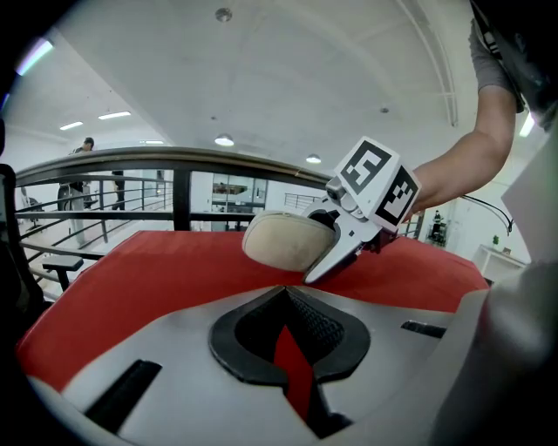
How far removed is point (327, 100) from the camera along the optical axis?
111.51 inches

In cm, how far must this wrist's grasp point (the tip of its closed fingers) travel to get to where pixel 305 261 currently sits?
5.1

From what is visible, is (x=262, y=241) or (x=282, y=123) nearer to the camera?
(x=262, y=241)

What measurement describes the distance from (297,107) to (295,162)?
3894 mm

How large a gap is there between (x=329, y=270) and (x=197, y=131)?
19.489 feet

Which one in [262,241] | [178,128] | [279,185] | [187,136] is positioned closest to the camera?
[262,241]

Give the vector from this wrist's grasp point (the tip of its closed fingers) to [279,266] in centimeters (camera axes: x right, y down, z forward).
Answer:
(-1.3, 0.2, 4.3)

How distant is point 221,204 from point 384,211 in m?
8.256

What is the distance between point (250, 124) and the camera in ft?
13.312

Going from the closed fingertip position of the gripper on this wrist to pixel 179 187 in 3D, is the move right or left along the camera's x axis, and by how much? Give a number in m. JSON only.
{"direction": "left", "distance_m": 0.337}

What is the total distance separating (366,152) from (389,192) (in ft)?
0.154

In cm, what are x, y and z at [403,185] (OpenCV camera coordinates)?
(10.8, -3.1, 9.3)

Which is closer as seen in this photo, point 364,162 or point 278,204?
point 364,162

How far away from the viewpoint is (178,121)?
8.649 ft

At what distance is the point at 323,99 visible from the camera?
110.97 inches

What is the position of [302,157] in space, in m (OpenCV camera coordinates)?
(1.005, -3.382, 6.664)

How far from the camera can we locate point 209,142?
4750 millimetres

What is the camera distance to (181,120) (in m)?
2.740

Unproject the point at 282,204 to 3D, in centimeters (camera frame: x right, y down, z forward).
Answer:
(-8.4, -103.5, 857.1)

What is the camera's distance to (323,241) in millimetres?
157

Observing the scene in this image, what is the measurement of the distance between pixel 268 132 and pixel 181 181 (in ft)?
18.002

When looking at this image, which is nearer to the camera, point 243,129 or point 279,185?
point 243,129

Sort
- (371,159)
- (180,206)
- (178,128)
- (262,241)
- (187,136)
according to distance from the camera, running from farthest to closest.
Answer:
(187,136) → (178,128) → (180,206) → (262,241) → (371,159)

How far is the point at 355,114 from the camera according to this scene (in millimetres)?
3123

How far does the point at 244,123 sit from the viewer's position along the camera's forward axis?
3.959 metres

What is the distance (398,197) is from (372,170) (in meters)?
0.034
